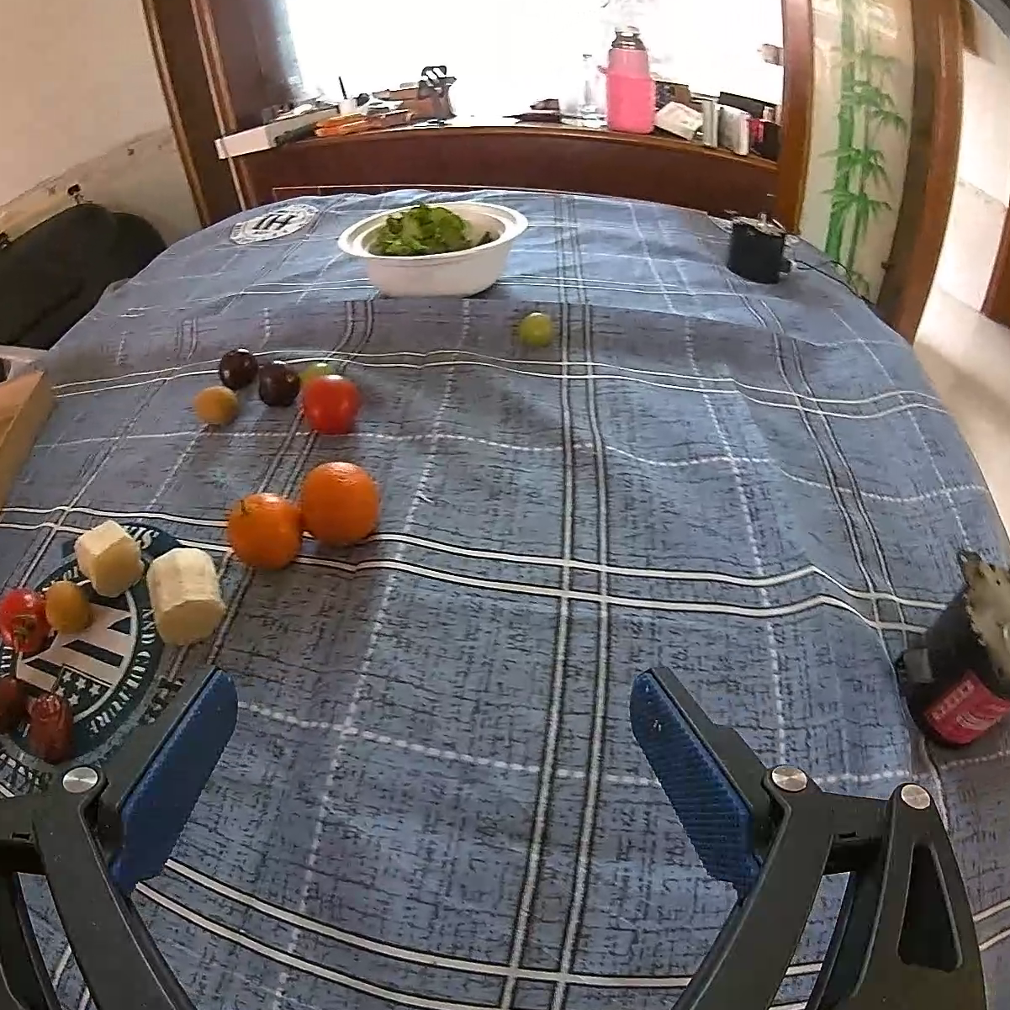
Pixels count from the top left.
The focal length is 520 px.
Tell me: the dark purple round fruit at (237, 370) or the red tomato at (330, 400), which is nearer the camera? That would be the red tomato.
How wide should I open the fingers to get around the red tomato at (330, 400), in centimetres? 3cm
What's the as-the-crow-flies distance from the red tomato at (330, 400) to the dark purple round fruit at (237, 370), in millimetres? 102mm or so.
